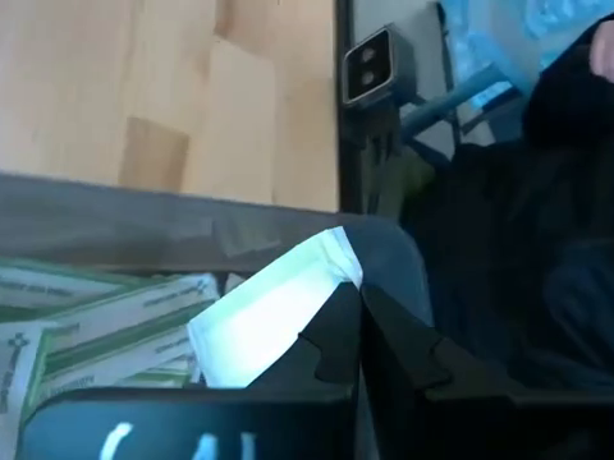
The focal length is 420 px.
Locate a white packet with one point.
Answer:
(261,323)

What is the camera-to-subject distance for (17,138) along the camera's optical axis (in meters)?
0.20

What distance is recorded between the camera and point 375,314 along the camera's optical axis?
8.4 centimetres

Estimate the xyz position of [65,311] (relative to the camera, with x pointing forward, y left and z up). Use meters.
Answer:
(0.178, 0.102, -0.034)

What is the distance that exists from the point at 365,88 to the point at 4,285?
227 mm

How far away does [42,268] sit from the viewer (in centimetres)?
17.4

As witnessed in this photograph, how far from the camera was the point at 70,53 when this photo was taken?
21.9 cm

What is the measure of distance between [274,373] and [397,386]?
22 mm

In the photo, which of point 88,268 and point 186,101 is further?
point 186,101

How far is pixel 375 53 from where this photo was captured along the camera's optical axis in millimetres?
272

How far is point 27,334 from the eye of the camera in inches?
6.55

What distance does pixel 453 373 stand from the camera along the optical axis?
61mm

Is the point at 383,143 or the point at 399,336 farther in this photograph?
the point at 383,143

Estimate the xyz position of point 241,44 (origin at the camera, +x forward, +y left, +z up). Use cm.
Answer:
(29.3, 4.6, 13.0)

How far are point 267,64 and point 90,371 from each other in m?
0.23

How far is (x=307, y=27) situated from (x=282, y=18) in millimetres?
25

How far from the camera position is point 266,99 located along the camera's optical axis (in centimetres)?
29.6

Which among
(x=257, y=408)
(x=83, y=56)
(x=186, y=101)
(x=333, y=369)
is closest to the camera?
(x=257, y=408)
